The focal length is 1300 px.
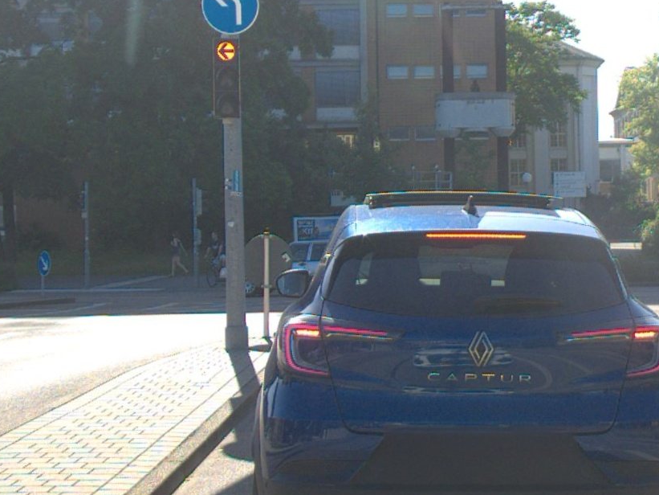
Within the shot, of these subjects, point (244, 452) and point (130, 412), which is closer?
point (244, 452)

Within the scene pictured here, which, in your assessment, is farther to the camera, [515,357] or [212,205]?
[212,205]

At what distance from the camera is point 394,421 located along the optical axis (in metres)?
4.81

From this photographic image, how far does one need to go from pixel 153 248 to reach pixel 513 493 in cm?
5352

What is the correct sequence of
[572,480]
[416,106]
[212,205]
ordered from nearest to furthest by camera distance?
[572,480] → [212,205] → [416,106]

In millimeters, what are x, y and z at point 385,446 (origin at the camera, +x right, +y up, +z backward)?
(210, -701, -4819)

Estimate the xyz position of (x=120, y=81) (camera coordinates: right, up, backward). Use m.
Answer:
(-8.05, 6.14, -51.29)

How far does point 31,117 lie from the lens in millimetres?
49762

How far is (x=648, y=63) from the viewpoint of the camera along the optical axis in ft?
256

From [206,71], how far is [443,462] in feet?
166

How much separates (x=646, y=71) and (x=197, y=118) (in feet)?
113

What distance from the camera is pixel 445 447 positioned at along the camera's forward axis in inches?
192

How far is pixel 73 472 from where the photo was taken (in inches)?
288

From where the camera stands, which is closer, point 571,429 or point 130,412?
point 571,429

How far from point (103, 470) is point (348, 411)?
2789 mm

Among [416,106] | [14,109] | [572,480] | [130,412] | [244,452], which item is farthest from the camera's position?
[416,106]

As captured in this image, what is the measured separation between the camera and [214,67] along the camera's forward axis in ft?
183

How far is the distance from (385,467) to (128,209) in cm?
4842

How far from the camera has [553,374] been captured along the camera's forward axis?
15.9 feet

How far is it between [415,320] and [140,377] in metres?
7.16

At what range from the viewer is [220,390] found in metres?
10.9

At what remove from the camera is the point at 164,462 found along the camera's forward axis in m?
7.61

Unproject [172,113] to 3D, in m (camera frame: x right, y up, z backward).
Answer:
(-6.28, 5.14, -52.93)
